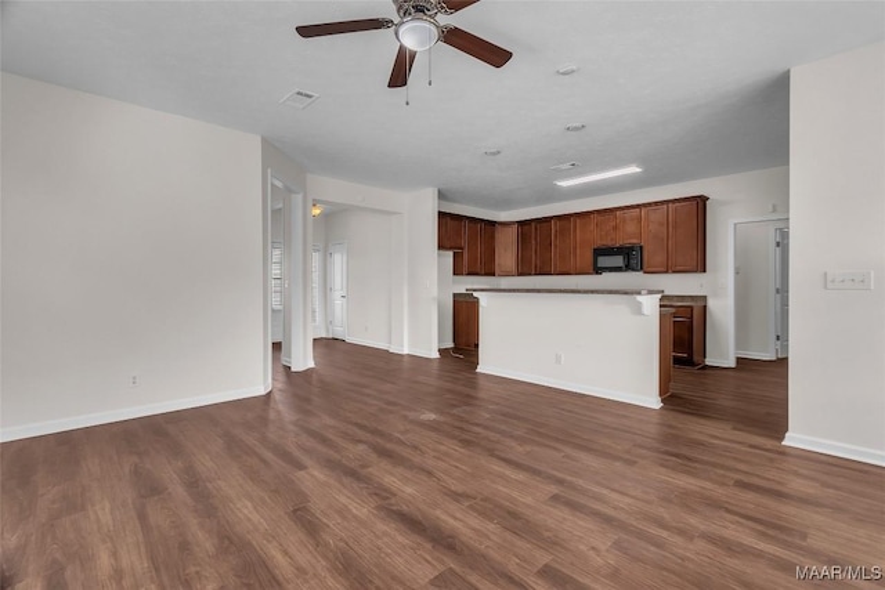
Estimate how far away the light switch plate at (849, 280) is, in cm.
272.7
